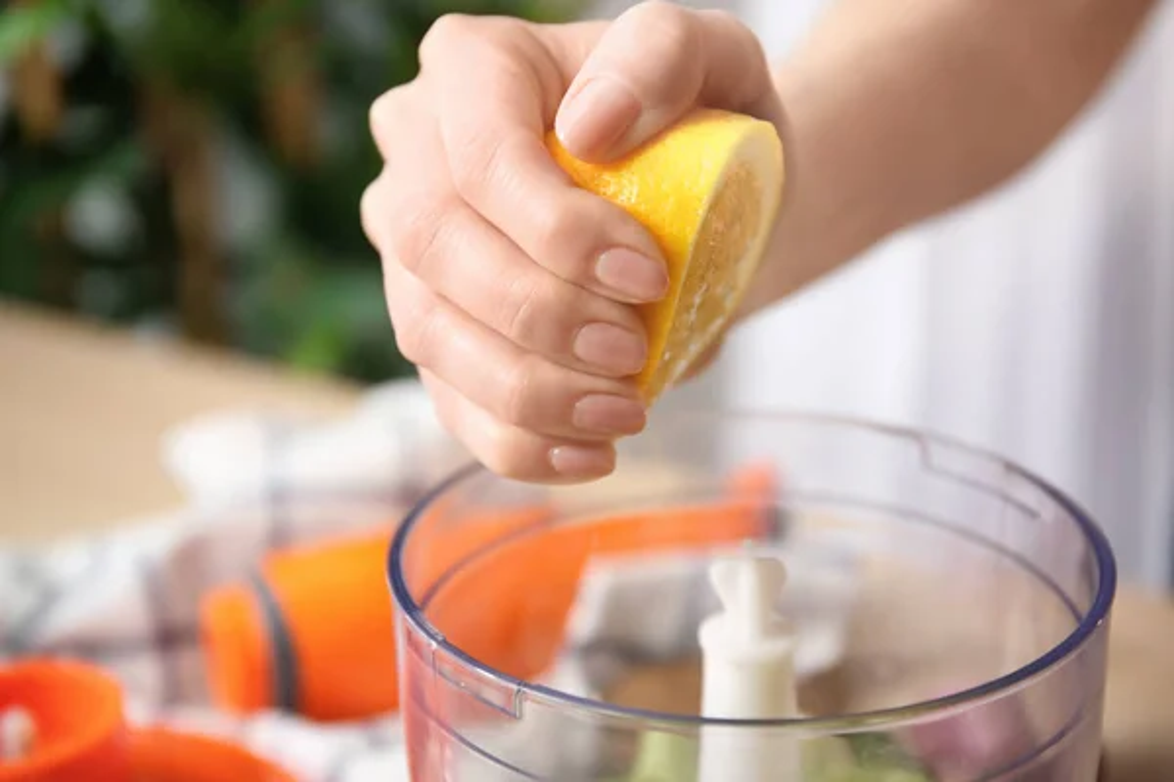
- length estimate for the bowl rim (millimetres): 131
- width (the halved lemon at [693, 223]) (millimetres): 55
